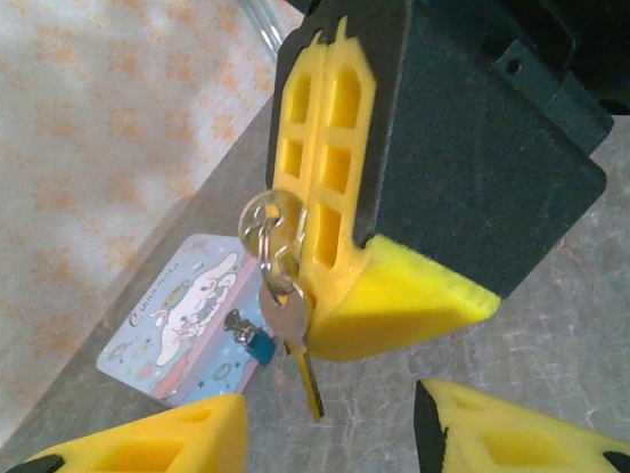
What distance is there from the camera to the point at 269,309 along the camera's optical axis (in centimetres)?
9.6

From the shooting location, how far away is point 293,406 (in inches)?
15.61

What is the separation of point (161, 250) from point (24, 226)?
0.598 ft

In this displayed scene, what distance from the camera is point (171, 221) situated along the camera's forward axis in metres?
0.729

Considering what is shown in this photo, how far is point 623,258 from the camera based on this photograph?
0.348m

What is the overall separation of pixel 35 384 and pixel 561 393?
60.6 centimetres

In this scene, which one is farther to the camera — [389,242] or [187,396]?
[187,396]

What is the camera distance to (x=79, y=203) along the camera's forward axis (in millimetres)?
617

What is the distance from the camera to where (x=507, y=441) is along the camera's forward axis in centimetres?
7.0

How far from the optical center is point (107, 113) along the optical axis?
2.105ft

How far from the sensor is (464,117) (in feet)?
0.226

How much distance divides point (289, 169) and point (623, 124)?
0.469m

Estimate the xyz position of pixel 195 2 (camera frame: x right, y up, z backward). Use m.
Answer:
(-0.200, 0.390, -0.748)

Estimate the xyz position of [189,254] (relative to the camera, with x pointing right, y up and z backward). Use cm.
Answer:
(-13.8, -2.0, -49.6)

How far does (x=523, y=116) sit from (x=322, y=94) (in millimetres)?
35

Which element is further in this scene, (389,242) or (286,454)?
(286,454)

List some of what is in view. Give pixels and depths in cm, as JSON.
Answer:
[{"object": "thin key", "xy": [289, 325], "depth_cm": 9.1}, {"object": "tiny teal padlock", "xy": [260, 349], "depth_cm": 43.8}, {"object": "tin", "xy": [176, 317], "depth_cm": 43.4}]
